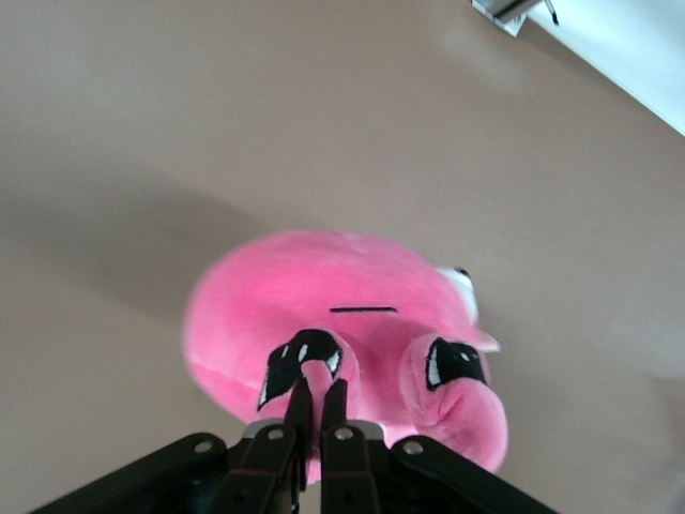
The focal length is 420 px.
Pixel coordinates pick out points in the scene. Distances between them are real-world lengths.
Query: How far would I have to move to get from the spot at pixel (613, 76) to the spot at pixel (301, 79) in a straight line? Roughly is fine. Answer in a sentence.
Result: I'd say 48 centimetres.
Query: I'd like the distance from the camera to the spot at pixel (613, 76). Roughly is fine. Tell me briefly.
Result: 62 centimetres.
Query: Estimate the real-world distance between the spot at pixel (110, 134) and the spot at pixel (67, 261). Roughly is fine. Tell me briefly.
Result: Approximately 16 centimetres.
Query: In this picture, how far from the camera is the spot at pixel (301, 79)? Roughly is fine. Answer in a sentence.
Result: It's about 53 centimetres away.
